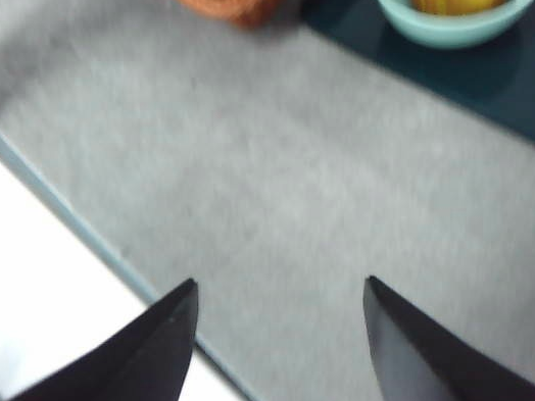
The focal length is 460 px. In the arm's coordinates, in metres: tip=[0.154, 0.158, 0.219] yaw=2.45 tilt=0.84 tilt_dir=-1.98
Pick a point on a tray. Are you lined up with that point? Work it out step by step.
Tray: at (530, 79)
Spot straight below the gripper: (368, 350)
Error right in the picture ≈ 0.128 m
Error up in the picture ≈ 0.180 m
Picture right, in the arm's axes = (cos(yaw), sin(yaw)) = (cos(2.45), sin(2.45)) = (-0.770, 0.638)
Picture up, in the arm's axes = (-sin(yaw), cos(yaw)) = (-0.638, -0.770)
Move = error right × picture right + error up × picture up = 0.128 × (-0.770, 0.638) + 0.180 × (-0.638, -0.770) = (-0.213, -0.057) m
Target = tip + move = (0.154, 0.158) + (-0.213, -0.057) = (-0.059, 0.101) m
Distance to move = √((-0.213)² + (-0.057)²) = 0.220 m
Lined up (within 0.02 m)? 0.220 ≥ 0.02, so no
